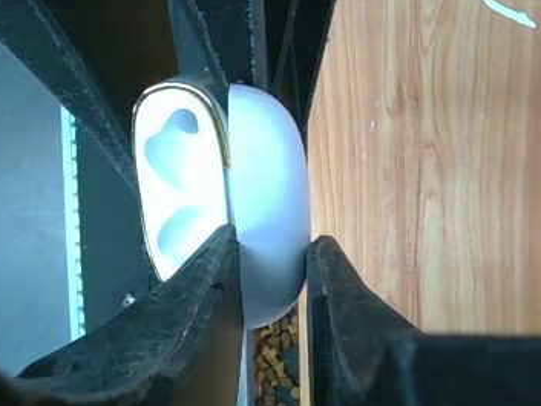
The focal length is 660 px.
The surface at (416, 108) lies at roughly 13.0 inches from the camera.
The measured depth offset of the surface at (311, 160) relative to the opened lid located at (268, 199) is 8.4 inches.
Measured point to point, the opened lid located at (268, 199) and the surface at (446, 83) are 8.1 inches apart.
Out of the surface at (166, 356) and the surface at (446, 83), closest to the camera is the surface at (166, 356).
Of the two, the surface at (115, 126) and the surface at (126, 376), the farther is the surface at (115, 126).
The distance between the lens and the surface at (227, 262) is 4.9 inches.
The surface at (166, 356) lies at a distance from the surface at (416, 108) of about 10.7 inches.
